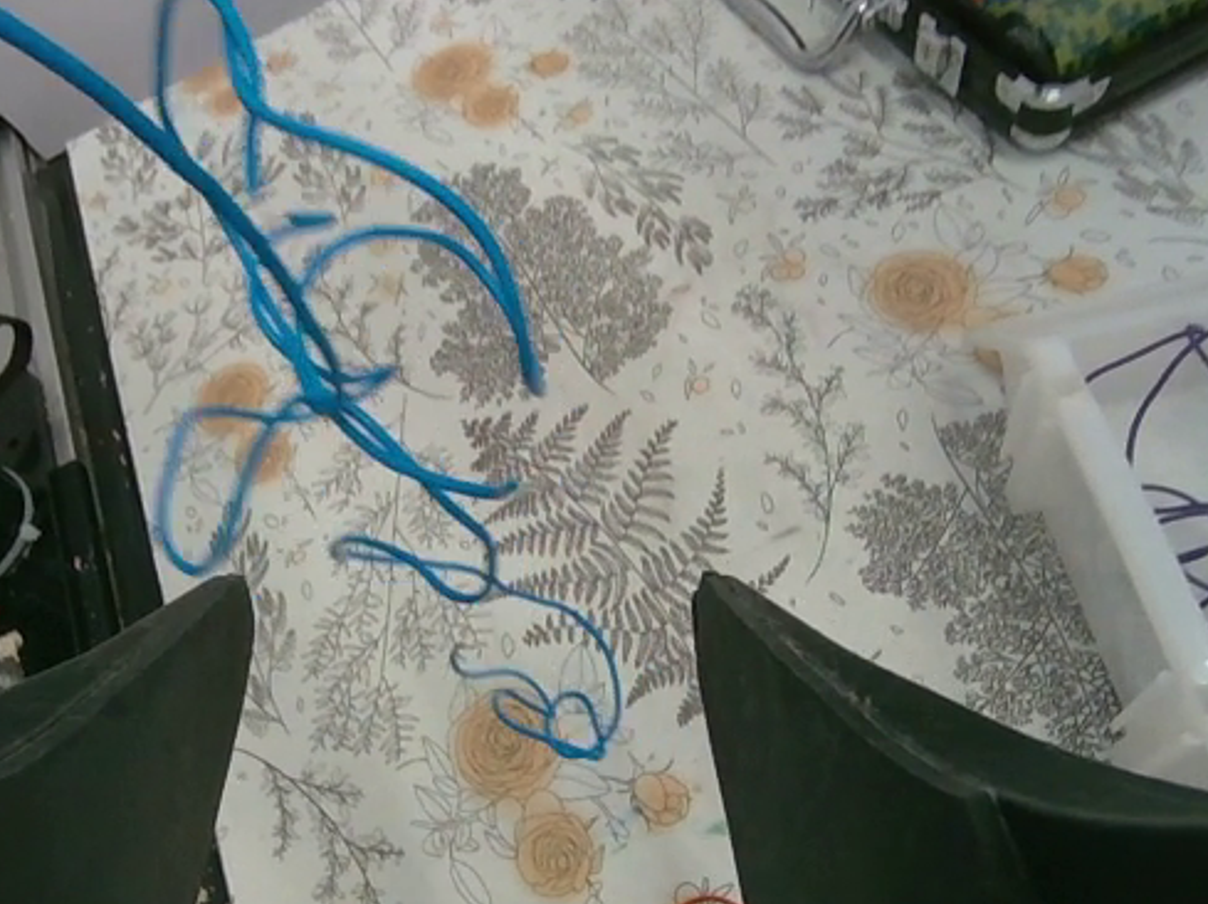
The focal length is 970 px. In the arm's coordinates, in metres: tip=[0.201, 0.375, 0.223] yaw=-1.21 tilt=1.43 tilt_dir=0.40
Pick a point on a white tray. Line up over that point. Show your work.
White tray: pixel (1184, 727)
Spot straight below the gripper: (651, 848)
Error right in the image ≈ 0.135 m
Error up in the image ≈ 0.007 m
Image right, in the arm's axes = (cos(yaw), sin(yaw)) = (cos(-1.21), sin(-1.21)) = (0.353, -0.936)
Image up, in the arm's axes = (-sin(yaw), cos(yaw)) = (0.936, 0.353)
Move = error right × image right + error up × image up = 0.135 × (0.353, -0.936) + 0.007 × (0.936, 0.353) = (0.054, -0.124) m
New position = tip + move = (0.201, 0.375) + (0.054, -0.124) = (0.255, 0.251) m
Distance to move = √(0.054² + (-0.124)²) = 0.135 m
Lined up to begin with (within 0.02 m)? 0.135 ≥ 0.02, so no
